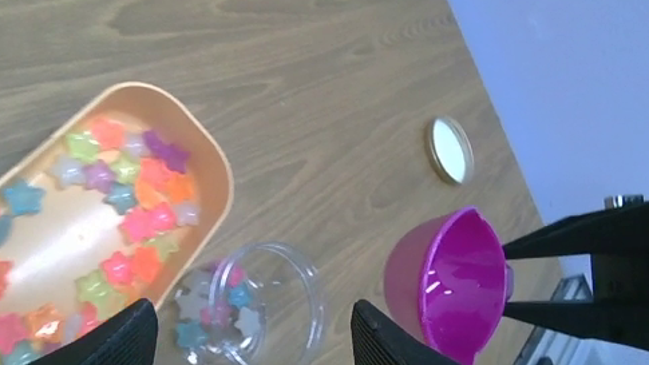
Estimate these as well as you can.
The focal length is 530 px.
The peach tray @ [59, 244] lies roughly 0.187 meters from the fingertips.
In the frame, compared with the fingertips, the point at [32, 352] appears lower.
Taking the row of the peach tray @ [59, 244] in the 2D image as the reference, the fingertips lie below it.
